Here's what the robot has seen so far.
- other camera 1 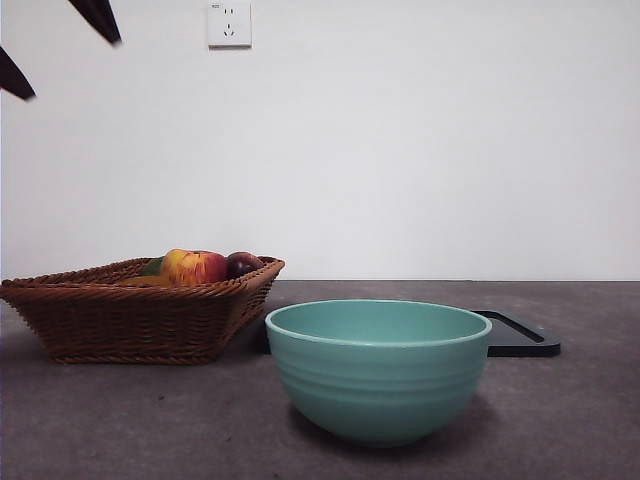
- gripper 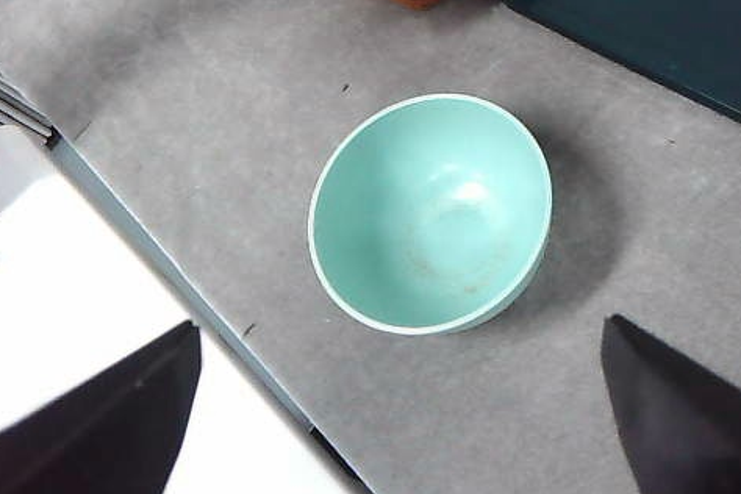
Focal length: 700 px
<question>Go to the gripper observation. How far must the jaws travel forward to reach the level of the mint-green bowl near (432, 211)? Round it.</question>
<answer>0.24m.</answer>
